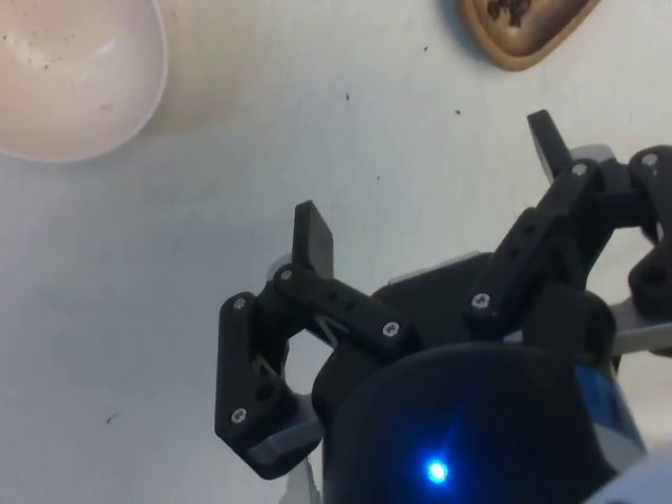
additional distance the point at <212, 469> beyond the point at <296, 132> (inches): 7
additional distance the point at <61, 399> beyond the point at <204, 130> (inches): 5
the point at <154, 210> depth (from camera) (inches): 16
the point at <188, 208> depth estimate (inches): 16
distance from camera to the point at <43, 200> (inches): 16
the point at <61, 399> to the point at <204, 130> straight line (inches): 10
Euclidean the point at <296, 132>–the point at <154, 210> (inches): 4
